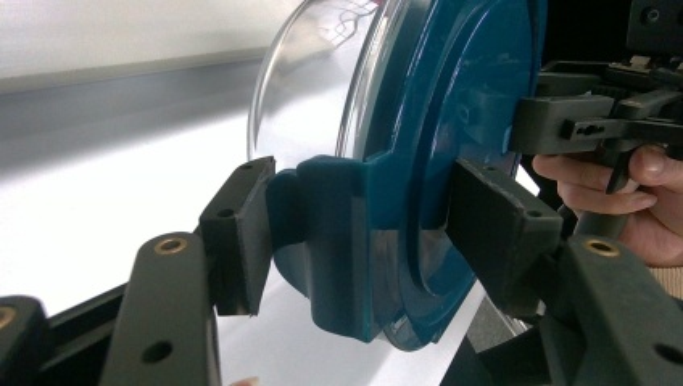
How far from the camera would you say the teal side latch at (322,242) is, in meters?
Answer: 0.091
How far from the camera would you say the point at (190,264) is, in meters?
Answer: 0.067
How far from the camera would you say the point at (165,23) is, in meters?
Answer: 0.244
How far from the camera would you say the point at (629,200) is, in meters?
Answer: 0.208
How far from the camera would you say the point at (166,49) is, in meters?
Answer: 0.236
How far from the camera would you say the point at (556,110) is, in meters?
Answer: 0.138
